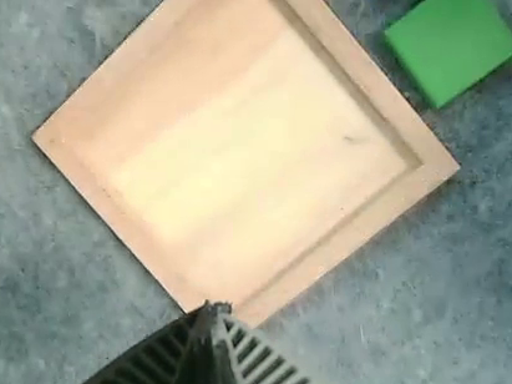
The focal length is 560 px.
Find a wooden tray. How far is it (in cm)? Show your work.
Position in the image: (241, 139)
Endpoints: (140, 25), (340, 261)
Size in the image = √((340 − 140)² + (261 − 25)²) = 309 px
Actual size ≈ 12.0 cm
Distance from the camera = focal length × actual size ÷ size in the image = 560 × 12.0 ÷ 309 = 21.7 cm
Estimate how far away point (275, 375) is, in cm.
9.9
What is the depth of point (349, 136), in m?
0.219
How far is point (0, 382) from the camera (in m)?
0.262
